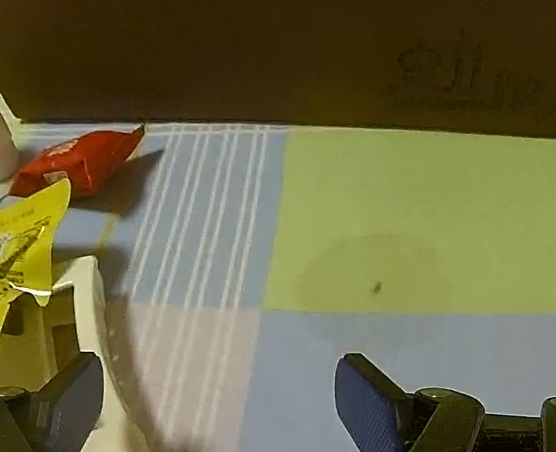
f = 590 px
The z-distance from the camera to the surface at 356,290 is 23.0 cm.
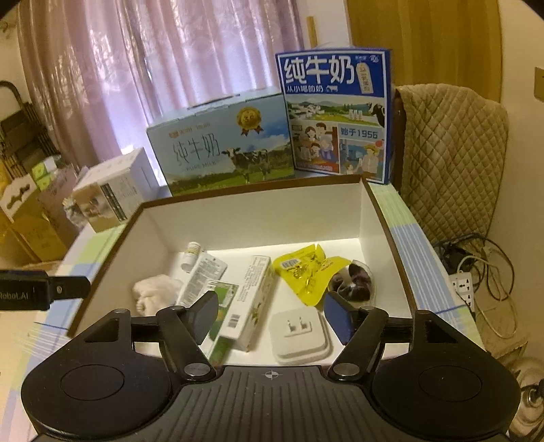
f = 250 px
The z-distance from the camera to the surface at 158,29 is 93.1 cm.
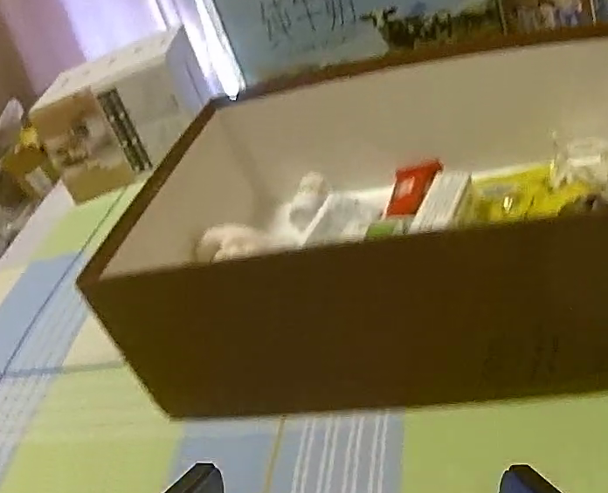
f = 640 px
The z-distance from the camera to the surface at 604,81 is 45.2 cm.
